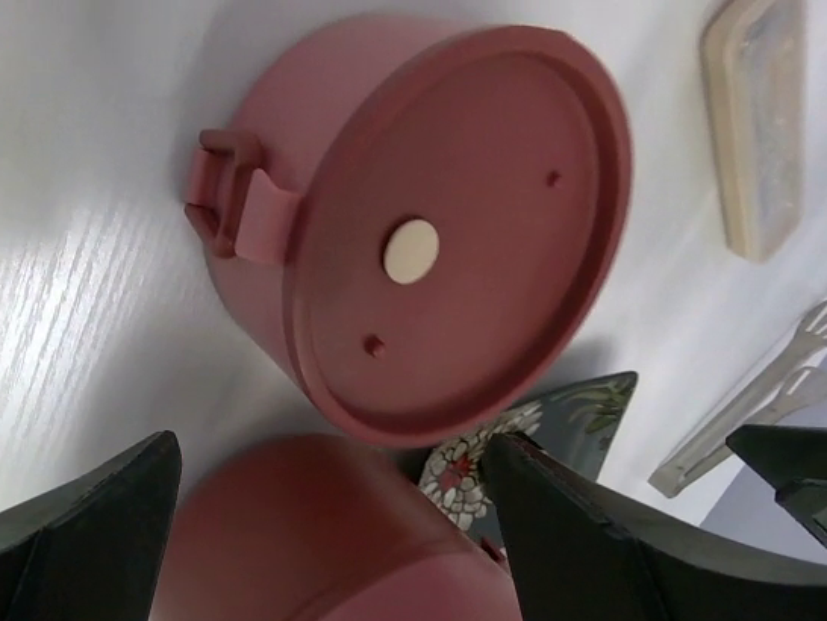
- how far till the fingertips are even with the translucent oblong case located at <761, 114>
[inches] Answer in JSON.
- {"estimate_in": 9.7}
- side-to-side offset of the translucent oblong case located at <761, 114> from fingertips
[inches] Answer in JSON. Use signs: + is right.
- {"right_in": 9.4}
